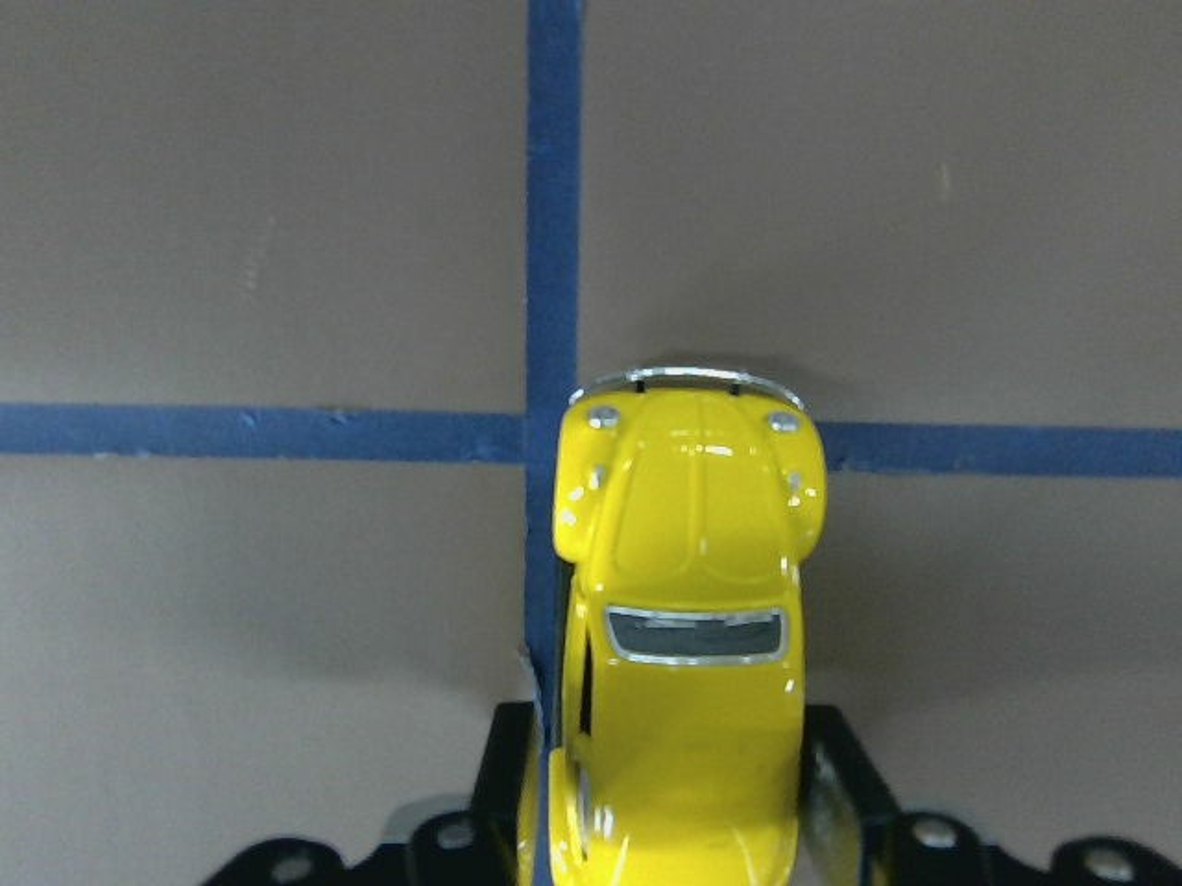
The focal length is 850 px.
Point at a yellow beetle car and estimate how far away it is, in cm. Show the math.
Pixel: (691, 469)
Opposite edges: (566, 624), (802, 633)
Size in the image = sqrt((802 - 566)**2 + (633 - 624)**2) = 236 px
Physical size ~ 3.7 cm
Distance from the camera = focal length * physical size / size in the image = 850 * 3.7 / 236 = 13.3 cm
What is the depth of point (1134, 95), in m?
0.160
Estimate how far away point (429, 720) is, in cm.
17.4
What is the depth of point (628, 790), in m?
0.134
